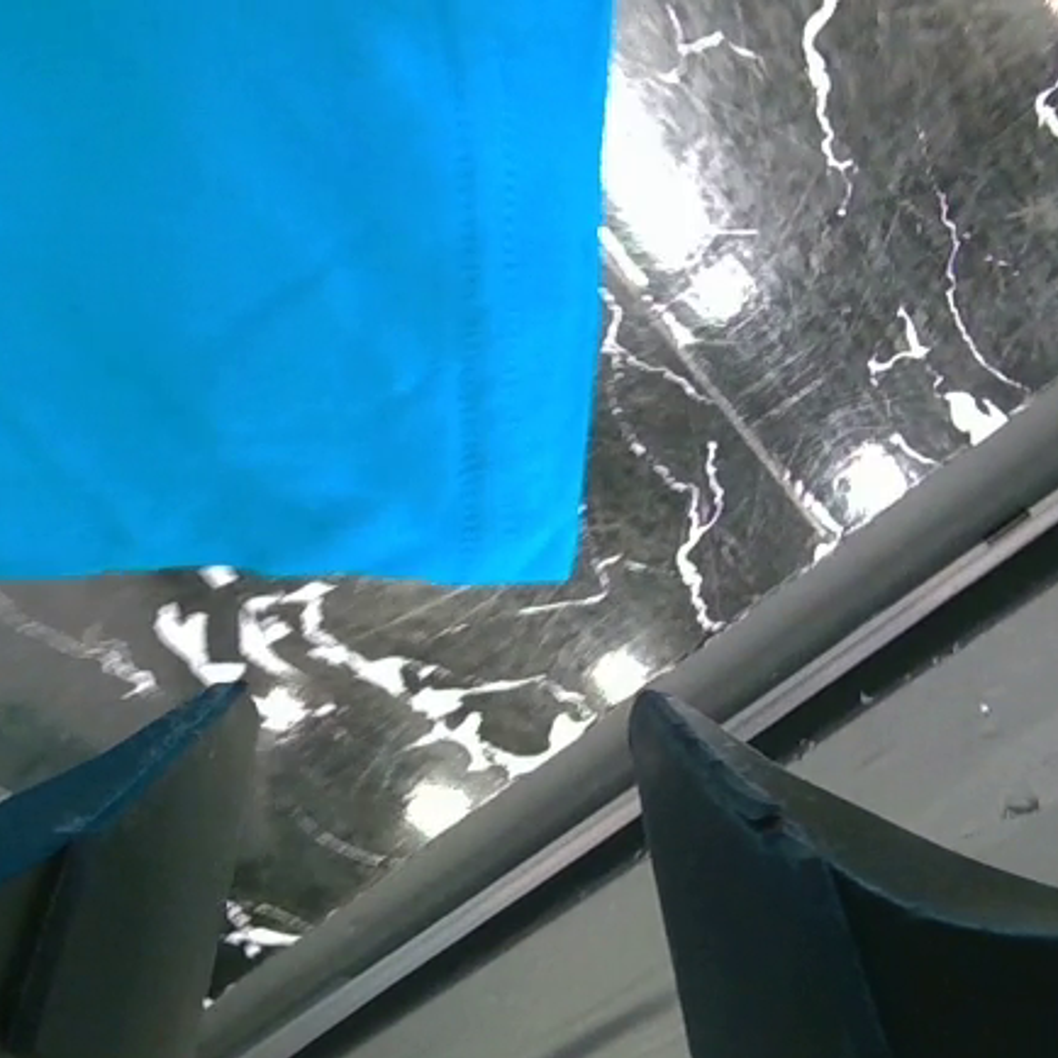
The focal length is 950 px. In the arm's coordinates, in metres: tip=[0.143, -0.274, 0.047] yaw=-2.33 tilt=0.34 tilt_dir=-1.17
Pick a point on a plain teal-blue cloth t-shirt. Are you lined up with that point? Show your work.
Plain teal-blue cloth t-shirt: at (57, 286)
Spot straight below the gripper: (417, 590)
Offset right in the image ≈ -0.052 m
Offset up in the image ≈ 0.059 m
Image right, in the arm's axes = (cos(yaw), sin(yaw)) = (cos(-2.33), sin(-2.33)) = (-0.688, -0.725)
Image up, in the arm's axes = (-sin(yaw), cos(yaw)) = (0.725, -0.688)
Move = offset right × image right + offset up × image up = -0.052 × (-0.688, -0.725) + 0.059 × (0.725, -0.688) = (0.079, -0.003) m
New position = tip + move = (0.143, -0.274) + (0.079, -0.003) = (0.222, -0.277) m
Length of the move = √(0.079² + (-0.003)²) = 0.079 m
Lined up (within 0.02 m)? 0.079 ≥ 0.02, so no
